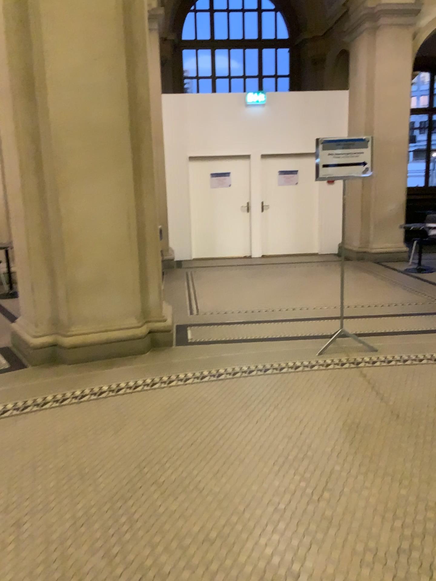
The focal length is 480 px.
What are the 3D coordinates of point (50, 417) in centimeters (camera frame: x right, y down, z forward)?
(-105, 84, 303)

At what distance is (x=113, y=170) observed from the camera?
3.89 meters

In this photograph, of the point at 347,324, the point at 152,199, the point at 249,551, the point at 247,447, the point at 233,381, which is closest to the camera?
the point at 249,551

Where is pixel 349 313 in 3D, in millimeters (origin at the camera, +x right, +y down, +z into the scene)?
(1355, 297, 4926)

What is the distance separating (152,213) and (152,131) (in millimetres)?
685

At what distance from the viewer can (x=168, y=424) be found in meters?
2.88

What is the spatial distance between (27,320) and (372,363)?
286cm

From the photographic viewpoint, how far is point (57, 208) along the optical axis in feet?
12.6

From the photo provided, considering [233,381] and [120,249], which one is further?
[120,249]

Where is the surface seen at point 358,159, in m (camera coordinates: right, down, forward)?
(1.14, -1.01, 3.88)

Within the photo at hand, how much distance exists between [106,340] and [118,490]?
193 cm

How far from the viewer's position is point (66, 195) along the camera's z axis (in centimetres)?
381

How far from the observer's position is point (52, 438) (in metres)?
2.76

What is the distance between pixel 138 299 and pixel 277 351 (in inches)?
50.5

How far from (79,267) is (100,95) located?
1.37m

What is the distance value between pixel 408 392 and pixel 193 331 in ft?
6.86

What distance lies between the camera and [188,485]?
2281 millimetres

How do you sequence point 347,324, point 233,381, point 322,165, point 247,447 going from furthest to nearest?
point 347,324 > point 322,165 > point 233,381 > point 247,447

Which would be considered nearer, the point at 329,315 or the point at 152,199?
the point at 152,199

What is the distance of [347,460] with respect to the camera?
244 cm

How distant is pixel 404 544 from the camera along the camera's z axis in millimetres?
1879

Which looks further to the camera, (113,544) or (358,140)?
(358,140)

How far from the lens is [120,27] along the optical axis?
3.72 metres
